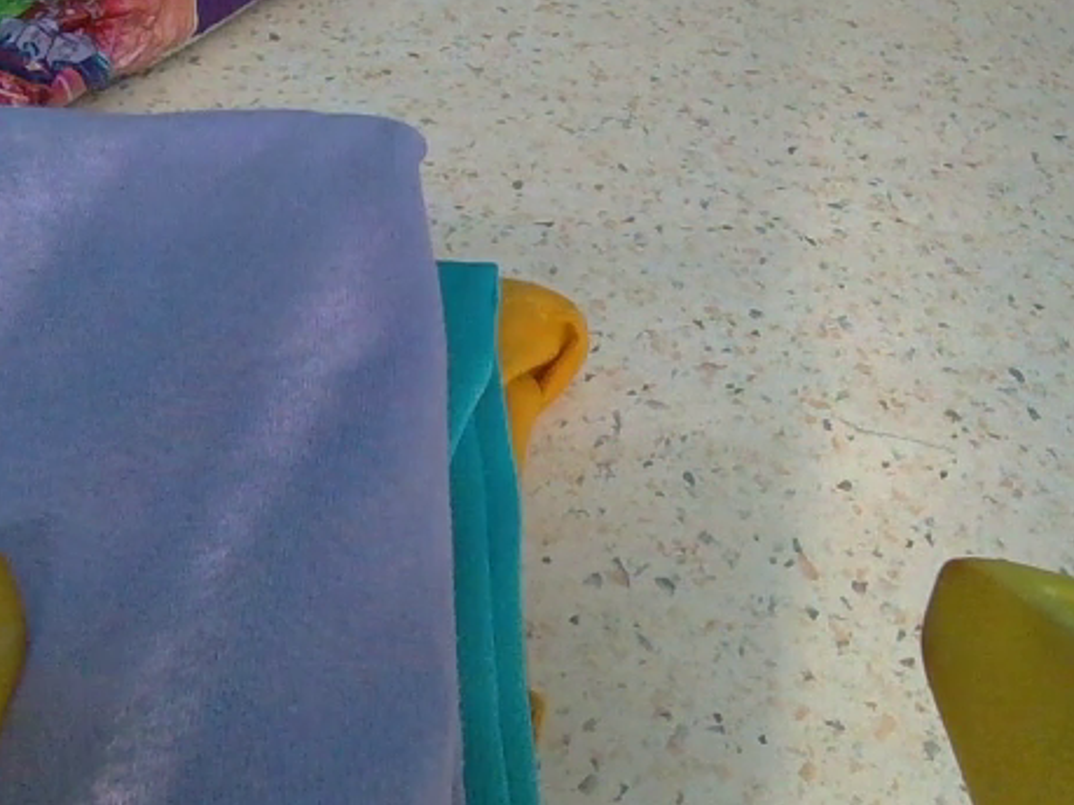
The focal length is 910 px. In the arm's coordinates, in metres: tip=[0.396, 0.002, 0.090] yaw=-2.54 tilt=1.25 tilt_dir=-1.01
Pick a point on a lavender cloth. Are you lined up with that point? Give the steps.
Lavender cloth: pixel (125, 352)
Spot straight below the gripper: (458, 640)
Offset right in the picture: about -0.044 m
Offset up in the picture: about 0.034 m
Picture right, in the arm's axes = (cos(yaw), sin(yaw)) = (cos(-2.54), sin(-2.54)) = (-0.824, -0.566)
Picture up, in the arm's axes = (-sin(yaw), cos(yaw)) = (0.566, -0.824)
Move = offset right * picture right + offset up * picture up = -0.044 * (-0.824, -0.566) + 0.034 * (0.566, -0.824) = (0.055, -0.003) m
Target = tip + move = (0.396, 0.002) + (0.055, -0.003) = (0.451, -0.001) m
Distance to move = sqrt(0.055^2 + (-0.003)^2) = 0.055 m
Lined up (within 0.02 m)? 0.055 >= 0.02, so no
